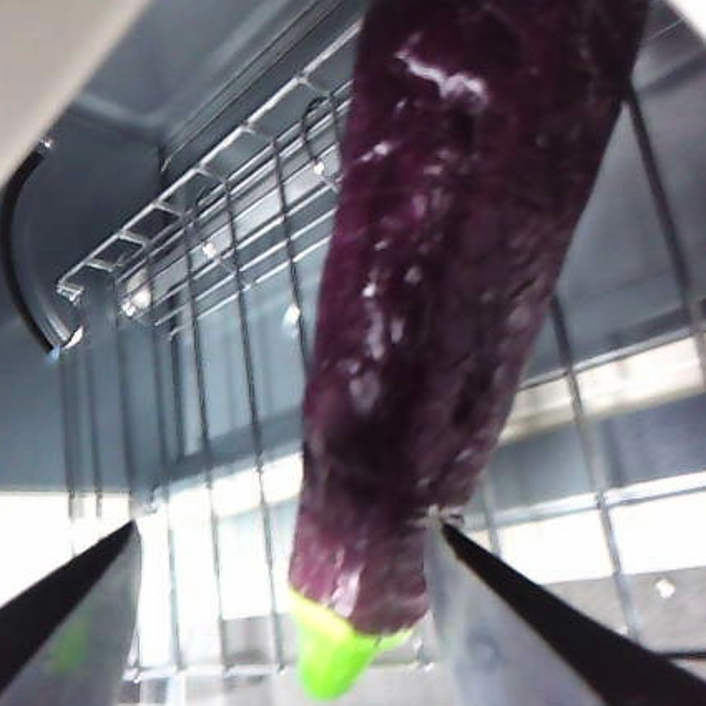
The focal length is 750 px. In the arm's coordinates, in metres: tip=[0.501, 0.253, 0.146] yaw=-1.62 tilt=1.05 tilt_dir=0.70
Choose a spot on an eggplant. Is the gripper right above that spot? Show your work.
Eggplant: at (485, 98)
Going straight down, the gripper lands at: (337, 545)
Gap right in the picture ~ 0.049 m
Gap up in the picture ~ 0.062 m
Picture right, in the arm's axes = (cos(yaw), sin(yaw)) = (cos(-1.62), sin(-1.62)) = (-0.049, -0.999)
Picture up, in the arm's axes = (-sin(yaw), cos(yaw)) = (0.999, -0.049)
Move = gap right * picture right + gap up * picture up = 0.049 * (-0.049, -0.999) + 0.062 * (0.999, -0.049) = (0.060, -0.052) m
Target = tip + move = (0.501, 0.253) + (0.060, -0.052) = (0.561, 0.201) m
Length of the move = sqrt(0.060**2 + (-0.052)**2) = 0.079 m
Lined up (within 0.02 m)? 0.079 >= 0.02, so no
